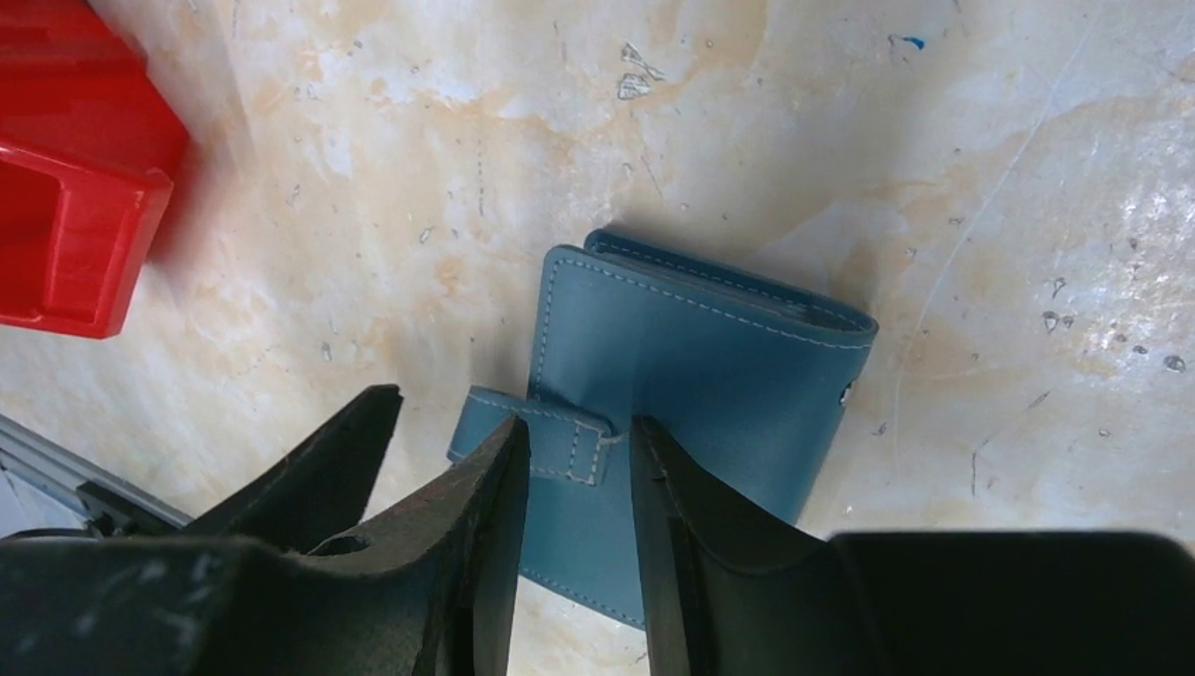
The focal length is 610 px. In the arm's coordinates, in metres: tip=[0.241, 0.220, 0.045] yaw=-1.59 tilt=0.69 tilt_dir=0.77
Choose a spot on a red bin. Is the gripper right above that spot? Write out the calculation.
Red bin: at (93, 134)
Spot straight below the gripper: (594, 414)
Error right in the image ≈ -0.190 m
Error up in the image ≈ 0.061 m
Image right, in the arm's axes = (cos(yaw), sin(yaw)) = (cos(-1.59), sin(-1.59)) = (-0.019, -1.000)
Image up, in the arm's axes = (-sin(yaw), cos(yaw)) = (1.000, -0.019)
Move = error right × image right + error up × image up = -0.190 × (-0.019, -1.000) + 0.061 × (1.000, -0.019) = (0.065, 0.189) m
Goal = tip + move = (0.241, 0.220) + (0.065, 0.189) = (0.306, 0.409) m
Distance to move = √(0.065² + 0.189²) = 0.200 m
Lined up (within 0.02 m)? 0.200 ≥ 0.02, so no
